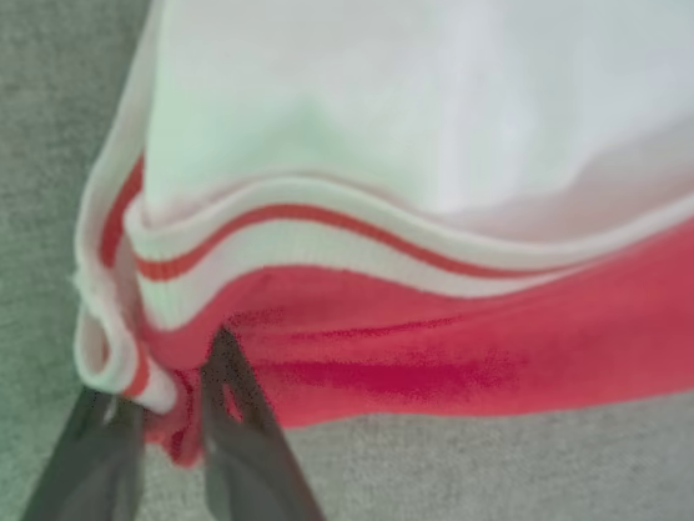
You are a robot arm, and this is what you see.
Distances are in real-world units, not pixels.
What's the length of the vector from pixel column 3, row 241 to pixel column 5, row 340?
=> In the real scene, pixel column 3, row 241 and pixel column 5, row 340 are separated by 1.8 centimeters, point to point.
Which is farther from the spot the photo was taken from, pixel column 441, row 459 or pixel column 3, row 241?
=> Ranking pixel column 441, row 459 and pixel column 3, row 241 by depth, the farther comes out as pixel column 441, row 459.
For this image, determine the depth of pixel column 95, row 50.
=> Seen from the camera, pixel column 95, row 50 lies at a depth of 7.7 centimeters.
Depth of pixel column 28, row 23 from the viewer?
=> From where the picture was taken, pixel column 28, row 23 is about 7.0 centimeters away.
How far off is pixel column 50, row 83 from whoever took this picture?
=> The camera sees pixel column 50, row 83 at a depth of 7.5 centimeters.
Please report the distance between the lens and pixel column 19, row 300.
=> The depth of pixel column 19, row 300 is 8.6 centimeters.
